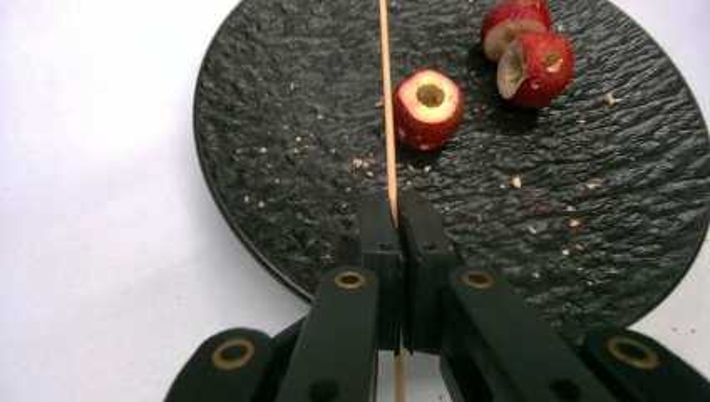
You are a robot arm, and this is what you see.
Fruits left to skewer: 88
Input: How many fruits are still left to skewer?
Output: 88 fruits
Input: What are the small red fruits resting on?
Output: They are resting on the black plate.
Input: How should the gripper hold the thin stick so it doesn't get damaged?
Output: Grip it gently and avoid bending it sideways, since something that thin could snap.
Input: If I drew a straight line from the spot at (320, 183) to the round black plate at (277, 126), how long would it be? Use a full sentence.
Output: A string stretched from the spot at (320, 183) to the round black plate at (277, 126) would measure 3.0 cm.
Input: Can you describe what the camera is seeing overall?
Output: A dark gripper is holding a thin, light-coloured stick over a textured black plate on a white surface. Three small red fruits with hollowed openings are on the plate, with crumbs scattered around them.
Input: Can you tell how far the round black plate at (277, 126) is from the camera? Use a full sentence.
Output: The camera sees the round black plate at (277, 126) at a depth of 14.5 cm.
Input: What's the camera depth reading for the cored red fruit at (427, 106)? Use a full sentence.
Output: The cored red fruit at (427, 106) has a depth from the camera of 14.5 cm.
